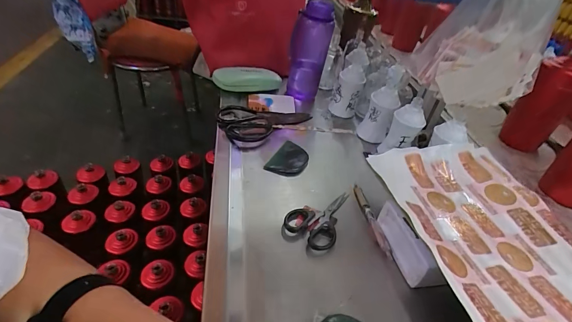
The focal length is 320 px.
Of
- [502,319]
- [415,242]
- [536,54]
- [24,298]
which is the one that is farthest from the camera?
[536,54]

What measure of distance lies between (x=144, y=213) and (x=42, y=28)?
85.2cm

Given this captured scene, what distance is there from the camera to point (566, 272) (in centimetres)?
37.1

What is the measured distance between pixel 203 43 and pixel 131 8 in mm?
916

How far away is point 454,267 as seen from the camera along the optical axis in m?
0.346

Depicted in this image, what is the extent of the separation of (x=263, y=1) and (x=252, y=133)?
0.755 feet

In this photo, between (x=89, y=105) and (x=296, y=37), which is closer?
(x=296, y=37)

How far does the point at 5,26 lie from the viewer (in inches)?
46.80

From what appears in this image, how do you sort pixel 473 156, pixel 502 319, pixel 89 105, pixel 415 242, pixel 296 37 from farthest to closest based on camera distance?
pixel 89 105 → pixel 296 37 → pixel 473 156 → pixel 415 242 → pixel 502 319

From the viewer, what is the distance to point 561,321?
318mm

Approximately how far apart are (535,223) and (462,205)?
0.298 feet

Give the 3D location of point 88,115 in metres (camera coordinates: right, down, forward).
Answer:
(-1.018, -0.234, 1.635)

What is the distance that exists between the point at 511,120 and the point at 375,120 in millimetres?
292

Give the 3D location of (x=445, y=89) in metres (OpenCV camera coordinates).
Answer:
(0.250, -0.112, 0.496)

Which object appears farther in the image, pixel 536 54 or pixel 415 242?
pixel 536 54

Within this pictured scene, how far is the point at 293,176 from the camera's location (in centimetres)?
50.8

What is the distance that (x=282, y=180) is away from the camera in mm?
497

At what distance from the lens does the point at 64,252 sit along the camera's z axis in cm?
30.8

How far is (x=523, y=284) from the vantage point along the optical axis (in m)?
0.352

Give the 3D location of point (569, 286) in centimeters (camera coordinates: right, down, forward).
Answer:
(31.8, 14.1, 35.5)

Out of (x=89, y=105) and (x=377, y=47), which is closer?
(x=377, y=47)

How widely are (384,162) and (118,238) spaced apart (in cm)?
73.2

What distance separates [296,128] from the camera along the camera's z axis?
0.625m
